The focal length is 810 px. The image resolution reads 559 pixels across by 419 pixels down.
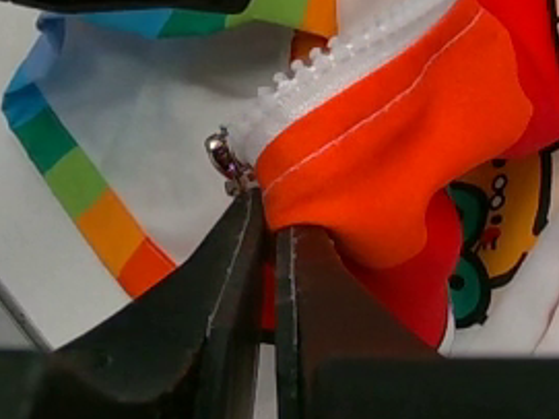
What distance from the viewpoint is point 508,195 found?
25.2 cm

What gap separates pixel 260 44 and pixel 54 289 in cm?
13.5

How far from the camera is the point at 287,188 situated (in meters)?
0.13

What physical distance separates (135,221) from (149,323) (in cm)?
25.7

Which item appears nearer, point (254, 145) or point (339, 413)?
point (339, 413)

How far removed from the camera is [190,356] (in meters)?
0.08

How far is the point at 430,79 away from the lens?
0.14m

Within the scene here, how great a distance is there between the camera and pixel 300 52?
334mm

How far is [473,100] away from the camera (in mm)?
145

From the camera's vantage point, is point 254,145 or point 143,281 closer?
point 254,145

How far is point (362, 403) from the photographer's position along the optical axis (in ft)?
0.11

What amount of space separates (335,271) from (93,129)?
29.0 centimetres

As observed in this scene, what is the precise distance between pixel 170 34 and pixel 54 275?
11.2cm

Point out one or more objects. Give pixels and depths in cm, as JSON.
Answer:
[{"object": "metal zipper slider", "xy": [232, 162], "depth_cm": 14.7}]

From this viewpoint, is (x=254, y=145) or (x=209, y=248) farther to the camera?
(x=254, y=145)

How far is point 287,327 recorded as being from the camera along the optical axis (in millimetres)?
89

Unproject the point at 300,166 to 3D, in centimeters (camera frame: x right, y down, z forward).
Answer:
(0.3, -0.7, 13.4)

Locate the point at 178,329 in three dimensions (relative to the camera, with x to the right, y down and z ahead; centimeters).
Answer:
(-1.0, 1.2, 8.6)
